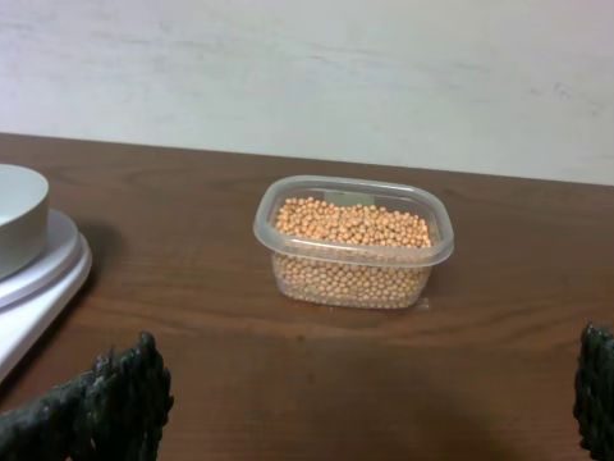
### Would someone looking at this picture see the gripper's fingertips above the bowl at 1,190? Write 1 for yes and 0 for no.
0.

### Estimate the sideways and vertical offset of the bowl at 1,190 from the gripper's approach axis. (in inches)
Move 11.1 inches left and 1.3 inches down.

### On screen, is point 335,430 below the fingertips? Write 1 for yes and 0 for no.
1.

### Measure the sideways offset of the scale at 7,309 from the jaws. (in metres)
My estimate is 0.243 metres left.

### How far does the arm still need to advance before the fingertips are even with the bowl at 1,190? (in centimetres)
It's 22.8 centimetres.

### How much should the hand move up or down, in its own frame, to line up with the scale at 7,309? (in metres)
Go 0.095 metres down.

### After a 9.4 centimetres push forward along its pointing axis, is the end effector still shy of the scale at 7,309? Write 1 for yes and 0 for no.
1

